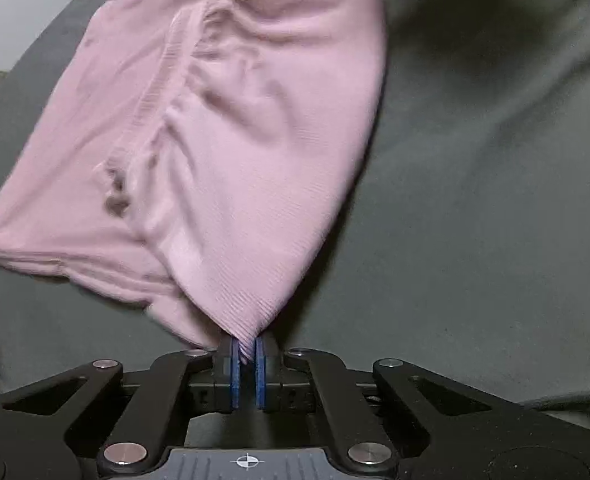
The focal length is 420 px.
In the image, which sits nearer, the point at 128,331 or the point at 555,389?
the point at 555,389

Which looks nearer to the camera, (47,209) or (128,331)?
(128,331)

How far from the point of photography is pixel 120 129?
269mm

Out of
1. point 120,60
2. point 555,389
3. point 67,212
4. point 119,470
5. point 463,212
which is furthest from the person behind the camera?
point 120,60

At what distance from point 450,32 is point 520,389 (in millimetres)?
192

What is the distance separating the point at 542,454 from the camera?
56 mm

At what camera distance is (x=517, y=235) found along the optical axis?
0.162 metres

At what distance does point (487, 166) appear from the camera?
178mm

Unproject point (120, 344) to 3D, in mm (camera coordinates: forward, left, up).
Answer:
(217, 96, -58)

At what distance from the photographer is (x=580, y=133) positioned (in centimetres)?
16.3

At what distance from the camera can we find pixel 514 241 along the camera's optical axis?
0.529 feet

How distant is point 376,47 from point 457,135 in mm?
68

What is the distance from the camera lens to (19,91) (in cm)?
42.2

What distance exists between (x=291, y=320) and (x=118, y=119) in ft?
0.645

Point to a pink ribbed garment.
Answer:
(226, 114)

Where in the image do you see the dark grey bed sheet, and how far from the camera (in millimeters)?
[498,192], 172 millimeters

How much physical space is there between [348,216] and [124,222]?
0.418 feet

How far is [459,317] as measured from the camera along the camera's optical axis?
0.520 feet

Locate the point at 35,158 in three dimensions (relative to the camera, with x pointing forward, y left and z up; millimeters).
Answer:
(313, 222, 71)
